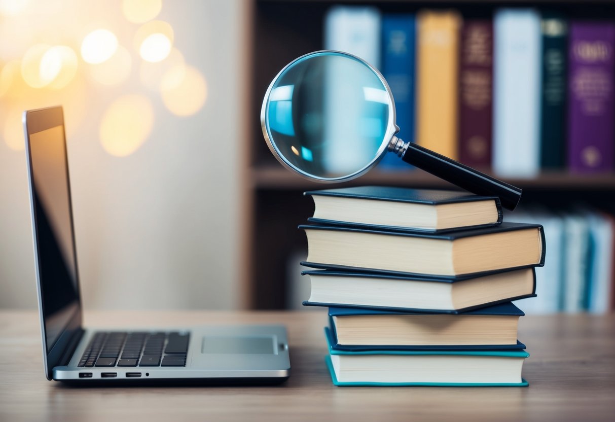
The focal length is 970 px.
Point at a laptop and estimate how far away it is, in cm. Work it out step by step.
Position in the image: (121, 343)
Opposite edges: (23, 124), (279, 382)
Apparent span = sqrt((279 - 23)**2 + (382 - 124)**2) = 363 px
Actual span ~ 34.9 cm
Distance = focal length * actual span / apparent span = 970 * 34.9 / 363 = 93.3 cm
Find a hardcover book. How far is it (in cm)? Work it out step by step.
Position in the image: (426, 248)
Opposite edges: (308, 250), (544, 248)
Apparent span = sqrt((544 - 308)**2 + (250 - 248)**2) = 236 px
Actual span ~ 21.9 cm
Distance = focal length * actual span / apparent span = 970 * 21.9 / 236 = 90.0 cm
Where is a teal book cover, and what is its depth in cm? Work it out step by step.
Position in the image: (419, 352)
Opposite edges: (327, 365), (528, 356)
Apparent span = sqrt((528 - 327)**2 + (365 - 356)**2) = 201 px
Actual span ~ 18.6 cm
Distance = focal length * actual span / apparent span = 970 * 18.6 / 201 = 89.8 cm
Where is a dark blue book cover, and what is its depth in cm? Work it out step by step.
Position in the image: (363, 311)
Opposite edges: (325, 329), (524, 313)
Apparent span = sqrt((524 - 325)**2 + (329 - 313)**2) = 200 px
Actual span ~ 18.4 cm
Distance = focal length * actual span / apparent span = 970 * 18.4 / 200 = 89.2 cm
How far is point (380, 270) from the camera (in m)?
0.90
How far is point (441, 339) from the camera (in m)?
0.90
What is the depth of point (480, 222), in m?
0.91
